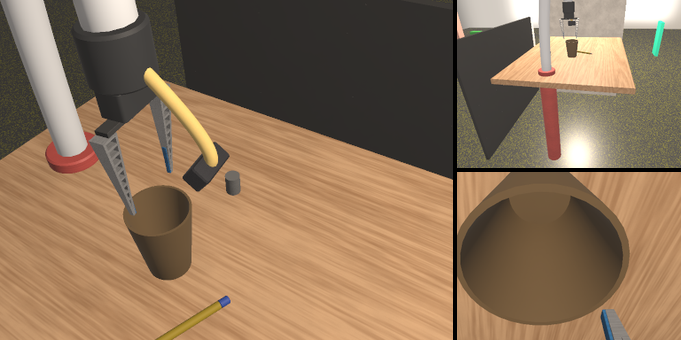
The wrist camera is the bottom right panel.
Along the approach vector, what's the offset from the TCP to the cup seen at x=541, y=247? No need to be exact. The cup seen at x=541, y=247 is 0.08 m ahead.
